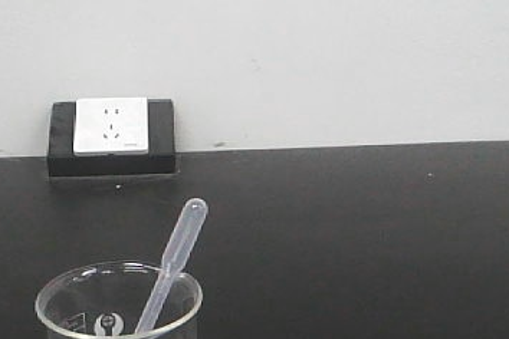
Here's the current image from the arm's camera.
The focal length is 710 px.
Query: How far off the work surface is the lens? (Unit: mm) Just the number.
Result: 245
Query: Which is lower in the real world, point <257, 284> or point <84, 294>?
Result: point <257, 284>
